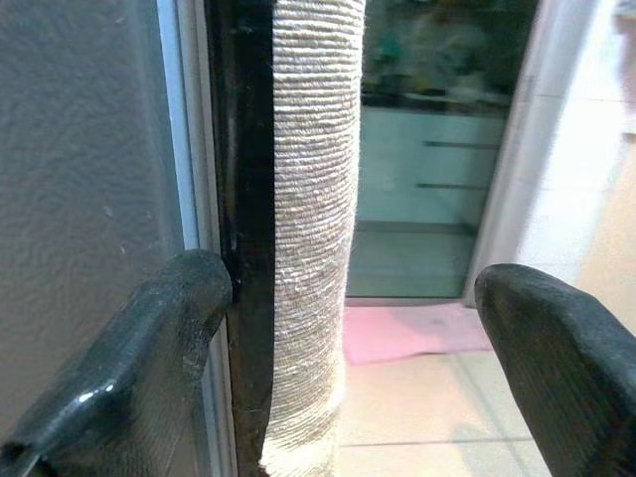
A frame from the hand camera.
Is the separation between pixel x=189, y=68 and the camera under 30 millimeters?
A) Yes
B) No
B)
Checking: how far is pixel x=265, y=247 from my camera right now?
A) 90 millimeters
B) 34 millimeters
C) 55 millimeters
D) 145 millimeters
A)
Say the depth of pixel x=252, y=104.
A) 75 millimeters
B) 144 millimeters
A)
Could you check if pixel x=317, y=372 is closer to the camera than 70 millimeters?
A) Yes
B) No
B)
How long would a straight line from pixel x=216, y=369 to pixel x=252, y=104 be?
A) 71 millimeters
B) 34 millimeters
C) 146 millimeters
A)
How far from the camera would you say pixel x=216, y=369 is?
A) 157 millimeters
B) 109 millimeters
B)
